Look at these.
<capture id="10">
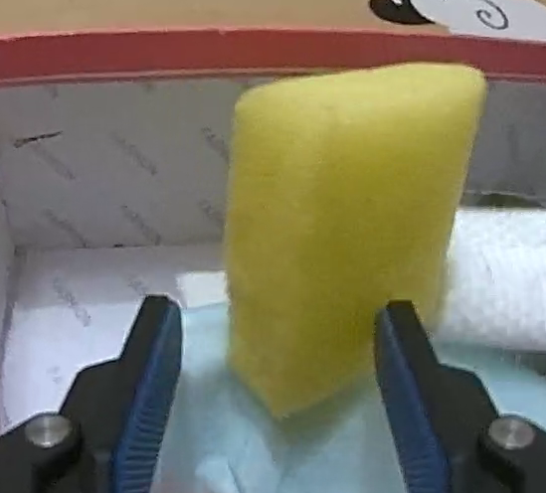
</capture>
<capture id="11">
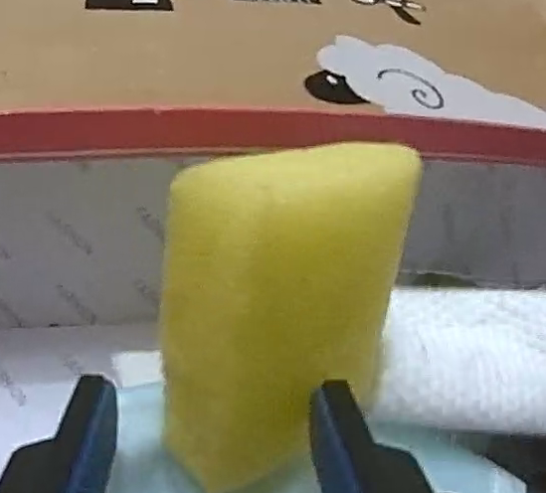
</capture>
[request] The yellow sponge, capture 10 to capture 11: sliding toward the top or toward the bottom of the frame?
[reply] Toward the bottom.
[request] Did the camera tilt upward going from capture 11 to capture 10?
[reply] No.
